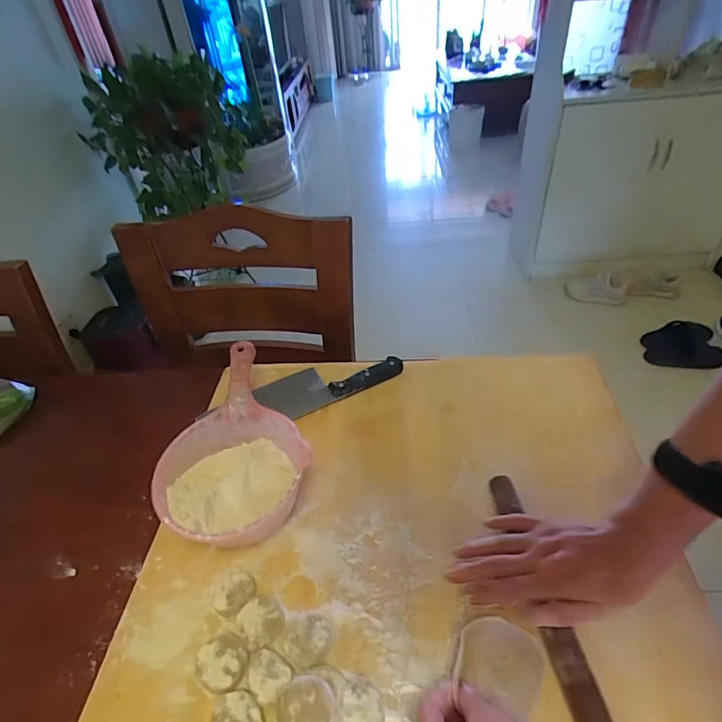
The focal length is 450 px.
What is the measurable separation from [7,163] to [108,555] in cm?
174.2

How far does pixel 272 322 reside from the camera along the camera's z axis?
896 mm

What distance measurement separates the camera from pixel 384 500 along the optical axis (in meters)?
0.510

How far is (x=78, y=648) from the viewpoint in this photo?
0.464 m

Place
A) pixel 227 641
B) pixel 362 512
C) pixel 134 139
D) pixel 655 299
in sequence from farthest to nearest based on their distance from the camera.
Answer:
pixel 655 299 > pixel 134 139 > pixel 362 512 > pixel 227 641

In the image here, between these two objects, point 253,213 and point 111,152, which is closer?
point 253,213

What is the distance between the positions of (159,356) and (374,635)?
1.623 m

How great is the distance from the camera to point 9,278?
2.397 feet

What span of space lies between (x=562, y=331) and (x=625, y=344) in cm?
27.1

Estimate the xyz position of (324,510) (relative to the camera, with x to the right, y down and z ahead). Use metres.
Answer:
(-0.041, 0.168, 0.505)

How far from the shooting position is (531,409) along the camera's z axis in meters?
0.601

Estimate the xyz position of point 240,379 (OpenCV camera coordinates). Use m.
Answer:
(-0.149, 0.023, 0.553)

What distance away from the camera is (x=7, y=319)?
2.545 feet

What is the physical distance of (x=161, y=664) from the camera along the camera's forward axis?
0.407 meters

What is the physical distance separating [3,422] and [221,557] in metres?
0.459

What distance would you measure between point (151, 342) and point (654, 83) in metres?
2.437

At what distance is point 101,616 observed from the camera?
485 mm

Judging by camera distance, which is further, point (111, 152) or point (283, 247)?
point (111, 152)

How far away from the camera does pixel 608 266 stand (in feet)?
6.972

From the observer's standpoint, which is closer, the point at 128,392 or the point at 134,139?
the point at 128,392

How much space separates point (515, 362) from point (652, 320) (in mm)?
1790

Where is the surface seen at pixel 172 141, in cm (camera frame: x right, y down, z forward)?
(-70.3, -81.8, 167.4)

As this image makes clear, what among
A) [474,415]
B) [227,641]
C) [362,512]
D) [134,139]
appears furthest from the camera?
[134,139]
